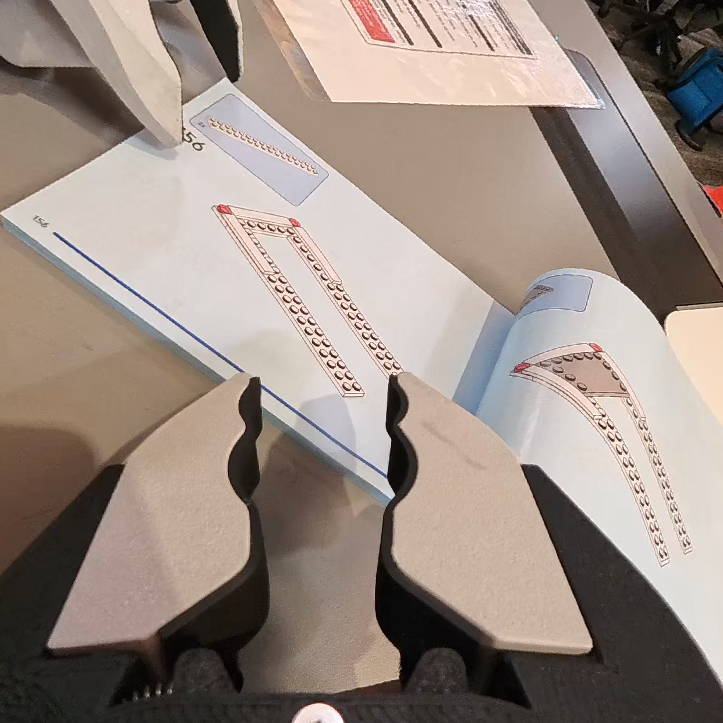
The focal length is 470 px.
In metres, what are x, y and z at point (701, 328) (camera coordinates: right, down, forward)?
(0.224, -0.019, 0.336)

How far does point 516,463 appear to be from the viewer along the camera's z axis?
95 mm

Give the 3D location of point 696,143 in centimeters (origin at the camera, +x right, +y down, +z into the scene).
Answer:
(207.1, -132.8, 328.6)

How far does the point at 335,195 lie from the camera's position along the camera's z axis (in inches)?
9.01

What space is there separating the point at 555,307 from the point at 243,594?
0.578ft

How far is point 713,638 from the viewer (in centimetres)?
18.5

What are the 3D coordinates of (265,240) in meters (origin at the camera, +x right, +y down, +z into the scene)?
(-0.041, -0.048, 0.196)

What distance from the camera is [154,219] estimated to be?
0.176m

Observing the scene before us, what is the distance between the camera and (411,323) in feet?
0.700

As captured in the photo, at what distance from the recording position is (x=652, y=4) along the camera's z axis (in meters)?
3.850

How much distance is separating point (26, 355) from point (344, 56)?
0.813ft

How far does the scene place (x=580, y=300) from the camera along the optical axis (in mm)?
203

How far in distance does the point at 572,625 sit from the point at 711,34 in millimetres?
5557

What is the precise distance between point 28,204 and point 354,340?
122mm

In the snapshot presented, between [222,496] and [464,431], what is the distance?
5.3cm

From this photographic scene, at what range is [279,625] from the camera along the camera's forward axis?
13.4 centimetres

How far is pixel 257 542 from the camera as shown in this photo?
2.88 inches
